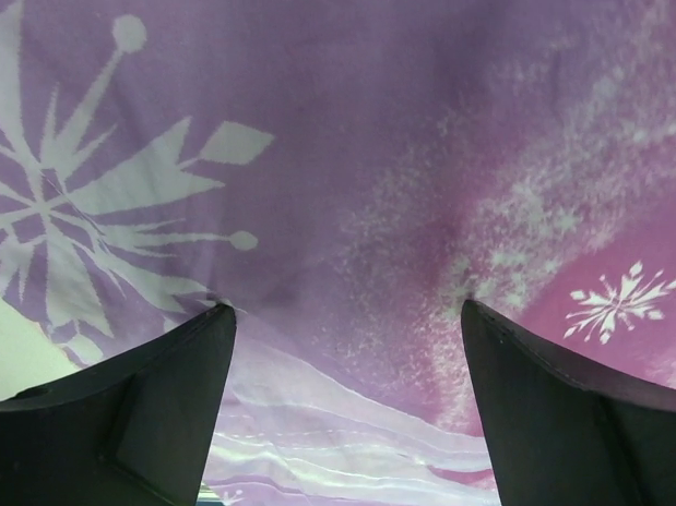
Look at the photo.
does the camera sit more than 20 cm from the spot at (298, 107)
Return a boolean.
False
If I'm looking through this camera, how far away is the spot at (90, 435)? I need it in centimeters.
~6.7 cm
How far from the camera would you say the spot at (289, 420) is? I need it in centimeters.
~18.8 cm
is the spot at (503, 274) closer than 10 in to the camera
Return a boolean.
True
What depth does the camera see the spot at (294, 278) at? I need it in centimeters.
~13.4 cm
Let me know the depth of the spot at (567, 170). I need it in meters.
~0.116 m
